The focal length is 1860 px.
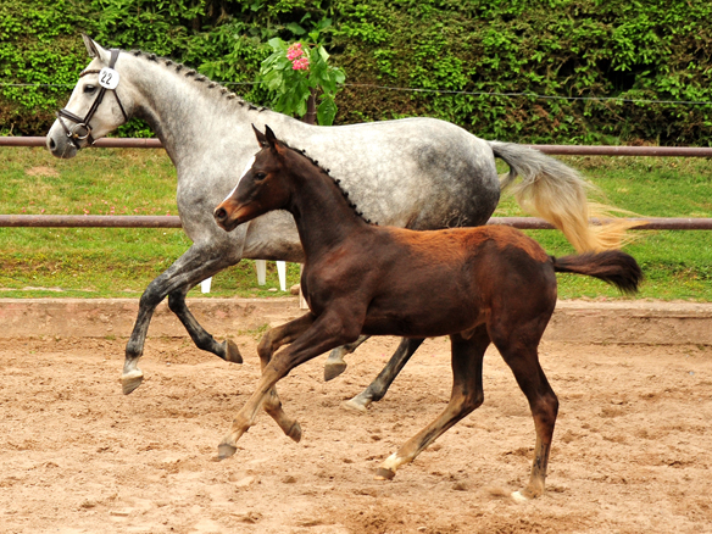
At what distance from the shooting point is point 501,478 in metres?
8.15

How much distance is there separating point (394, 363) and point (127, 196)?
28.8 feet

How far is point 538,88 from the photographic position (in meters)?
21.9

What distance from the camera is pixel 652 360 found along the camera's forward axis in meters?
13.0

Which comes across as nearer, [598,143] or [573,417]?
[573,417]

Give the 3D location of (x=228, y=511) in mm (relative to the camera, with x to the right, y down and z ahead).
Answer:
(-486, 932, 7107)

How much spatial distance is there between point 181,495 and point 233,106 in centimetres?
383

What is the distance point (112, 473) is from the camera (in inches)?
312

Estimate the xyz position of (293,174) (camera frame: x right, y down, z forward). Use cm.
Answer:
(-27, -40, 806)

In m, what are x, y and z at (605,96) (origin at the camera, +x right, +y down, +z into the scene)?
(2.95, -2.01, 22.05)

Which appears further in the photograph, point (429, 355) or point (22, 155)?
point (22, 155)

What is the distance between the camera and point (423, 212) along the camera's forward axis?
11081 millimetres

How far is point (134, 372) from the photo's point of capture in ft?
33.9

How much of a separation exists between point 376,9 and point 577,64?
256 centimetres

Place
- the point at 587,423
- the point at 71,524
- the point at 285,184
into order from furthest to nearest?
the point at 587,423 > the point at 285,184 > the point at 71,524

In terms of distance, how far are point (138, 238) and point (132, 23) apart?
3.80 meters

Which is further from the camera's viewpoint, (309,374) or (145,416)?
(309,374)

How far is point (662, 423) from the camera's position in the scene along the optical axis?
32.1 ft

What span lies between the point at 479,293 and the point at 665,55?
14029 mm

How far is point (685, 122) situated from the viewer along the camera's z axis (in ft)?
71.3

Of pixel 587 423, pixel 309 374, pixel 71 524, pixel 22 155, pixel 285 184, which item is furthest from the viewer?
pixel 22 155

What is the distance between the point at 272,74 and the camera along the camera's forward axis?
14239 millimetres

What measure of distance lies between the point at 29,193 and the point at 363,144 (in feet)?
29.9
